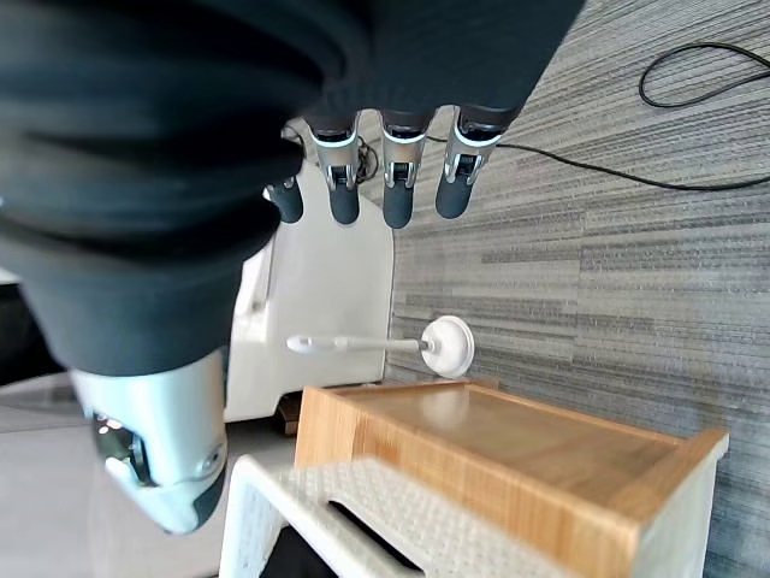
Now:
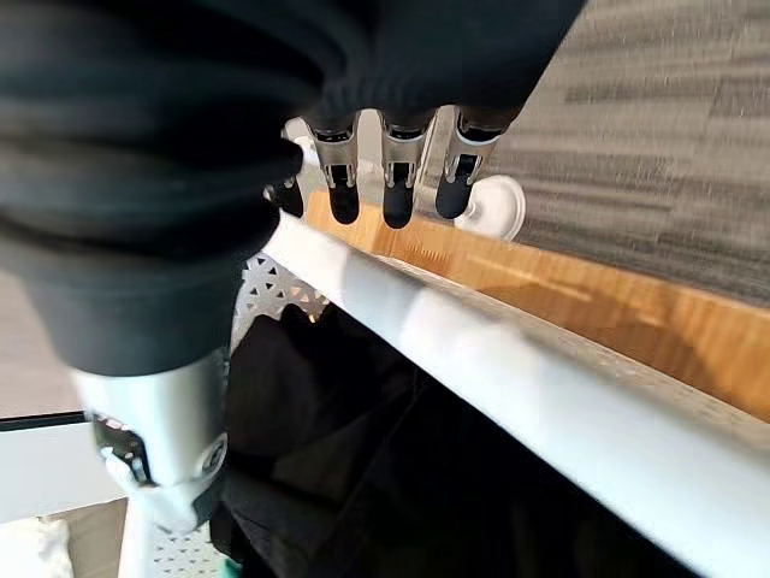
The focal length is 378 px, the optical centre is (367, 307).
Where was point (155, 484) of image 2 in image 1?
on the gripper
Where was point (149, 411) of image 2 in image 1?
on the gripper
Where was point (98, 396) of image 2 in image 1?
on the gripper
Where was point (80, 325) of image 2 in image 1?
on the gripper
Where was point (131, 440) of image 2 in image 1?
on the gripper
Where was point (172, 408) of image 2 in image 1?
on the gripper
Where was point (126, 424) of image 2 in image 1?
on the gripper
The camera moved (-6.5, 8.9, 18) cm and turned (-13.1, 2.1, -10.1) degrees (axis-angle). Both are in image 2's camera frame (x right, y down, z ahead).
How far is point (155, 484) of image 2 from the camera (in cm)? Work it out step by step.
Match in image 1: it moves with the camera, so can't triangulate
Depth by eye ≈ 7.5 cm
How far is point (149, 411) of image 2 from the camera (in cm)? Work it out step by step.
Match in image 1: it moves with the camera, so can't triangulate
Depth by eye ≈ 6.8 cm
